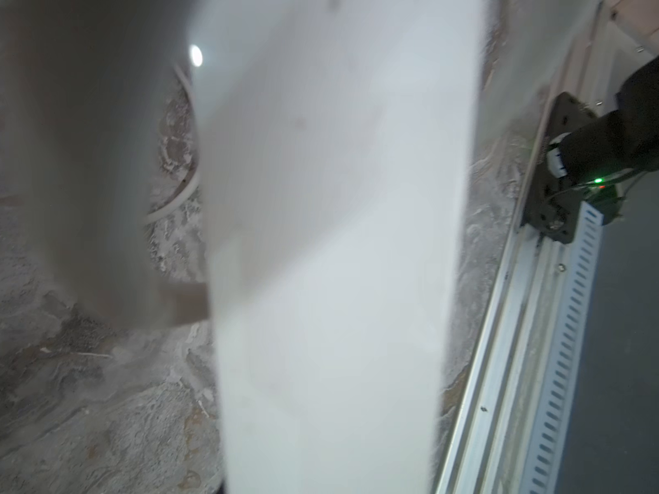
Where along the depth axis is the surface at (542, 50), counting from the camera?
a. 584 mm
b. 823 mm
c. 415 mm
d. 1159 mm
c
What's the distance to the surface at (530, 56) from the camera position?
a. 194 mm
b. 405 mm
b
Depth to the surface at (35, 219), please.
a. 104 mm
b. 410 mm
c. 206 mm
c
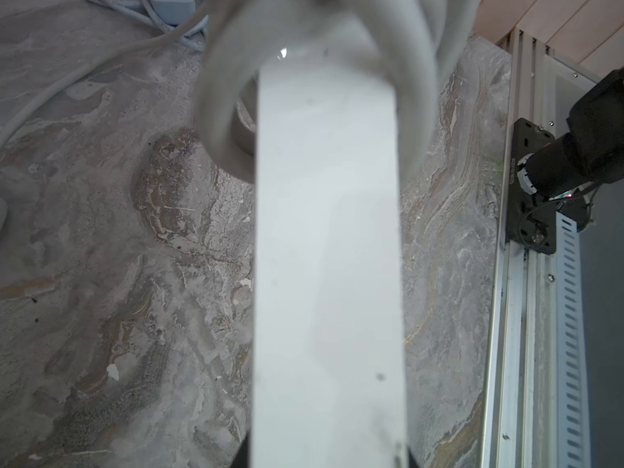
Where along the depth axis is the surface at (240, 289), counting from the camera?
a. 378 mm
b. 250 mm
b
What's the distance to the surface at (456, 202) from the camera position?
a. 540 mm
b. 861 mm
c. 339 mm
c
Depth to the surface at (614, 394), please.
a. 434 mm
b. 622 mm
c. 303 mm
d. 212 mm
c
